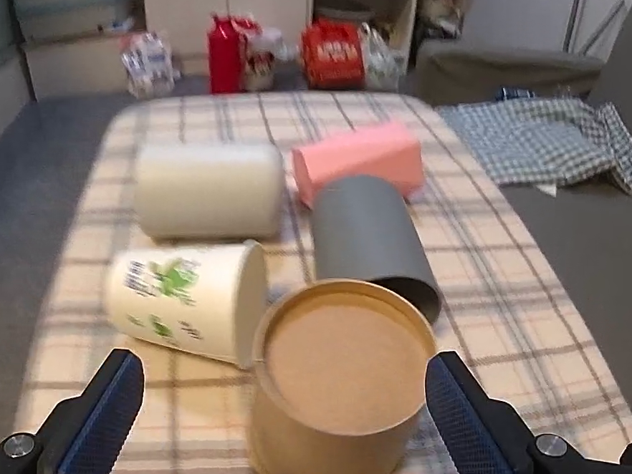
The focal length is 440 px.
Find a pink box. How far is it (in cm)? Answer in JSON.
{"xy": [389, 152], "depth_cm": 34.0}
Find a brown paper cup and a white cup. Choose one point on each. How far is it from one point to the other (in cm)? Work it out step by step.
Brown paper cup: at (345, 352), depth ~ 17.5 cm
White cup: at (201, 301), depth ~ 21.9 cm
Gap across the image ~ 6.8 cm
Depth gap = 21.9 - 17.5 = 4.4 cm
Straight-line distance = sqrt(gap across the image**2 + depth gap**2) = sqrt(6.8**2 + 4.4**2) = 8.1 cm
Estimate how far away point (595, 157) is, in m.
0.756
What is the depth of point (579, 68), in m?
0.936
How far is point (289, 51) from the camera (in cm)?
169.8
